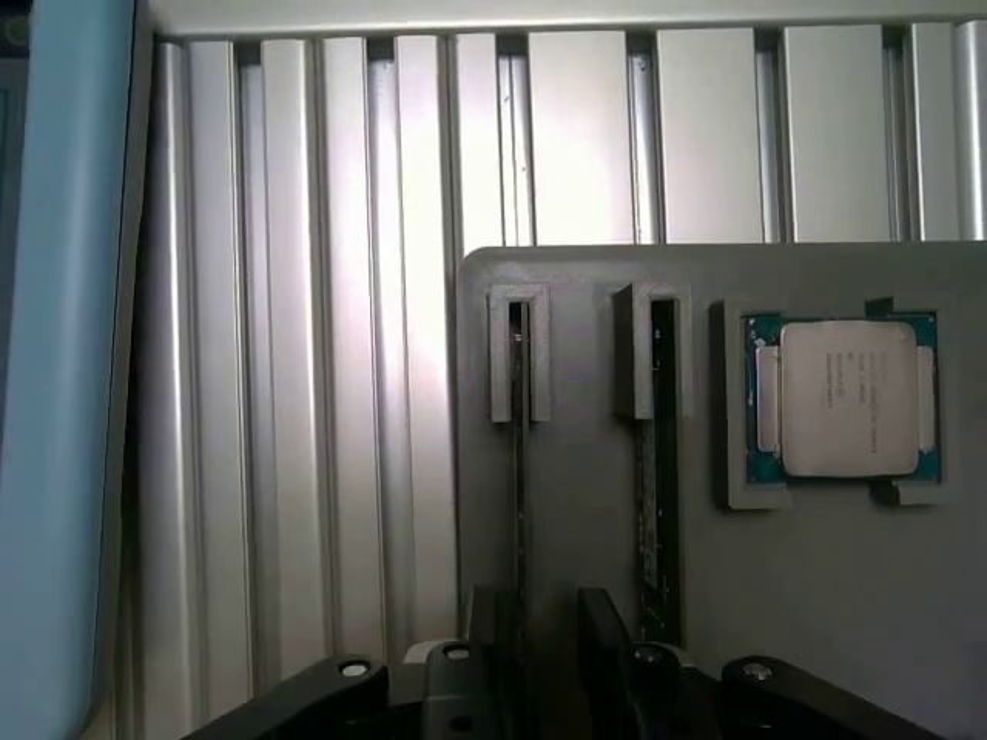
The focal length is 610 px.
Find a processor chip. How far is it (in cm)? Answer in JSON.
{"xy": [848, 384], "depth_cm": 16.3}
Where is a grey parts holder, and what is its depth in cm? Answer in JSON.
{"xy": [841, 585], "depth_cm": 17.5}
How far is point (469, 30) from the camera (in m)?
0.188
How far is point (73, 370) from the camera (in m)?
0.150
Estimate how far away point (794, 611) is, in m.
0.175
